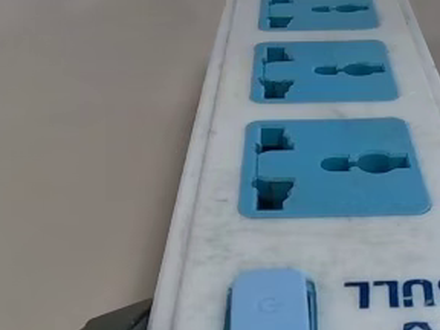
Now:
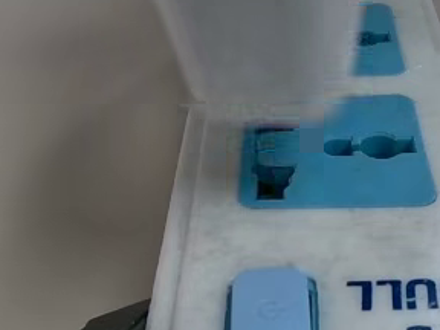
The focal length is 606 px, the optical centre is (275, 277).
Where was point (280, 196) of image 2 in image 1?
[279, 207]
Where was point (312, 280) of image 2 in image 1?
[310, 282]
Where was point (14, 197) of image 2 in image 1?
[16, 225]
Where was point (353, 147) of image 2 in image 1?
[350, 163]
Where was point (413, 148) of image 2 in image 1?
[407, 164]
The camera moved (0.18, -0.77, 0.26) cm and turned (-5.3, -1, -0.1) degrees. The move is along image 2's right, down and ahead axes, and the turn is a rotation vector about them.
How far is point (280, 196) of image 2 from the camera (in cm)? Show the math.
Same point in image 1: (279, 207)
Lens distortion: small
With the camera's turn undone = (279, 207) rotated by (5.3, 1, 0.1) degrees = (290, 149)
Parallax in y = 149 - 196 = -47 px
Pixels from centre = 149 - 277 = -128 px
Depth = (focal length * move down - pixels from centre * move ahead) / parallax = (606 * (-0.77) - (-128) * 0.26) / (-47) = (-466.62 - (-33.28)) / (-47) = -433.34 / (-47) = 9.2 cm
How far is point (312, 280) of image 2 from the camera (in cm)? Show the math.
Same point in image 1: (310, 282)
Lens distortion: small
With the camera's turn undone = (310, 282) rotated by (5.3, 1, 0.1) degrees = (321, 226)
Parallax in y = 226 - 280 = -54 px
Pixels from centre = 226 - 277 = -51 px
Depth = (focal length * move down - pixels from centre * move ahead) / parallax = (606 * (-0.77) - (-51) * 0.26) / (-54) = (-466.62 - (-13.26)) / (-54) = -453.36 / (-54) = 8.4 cm
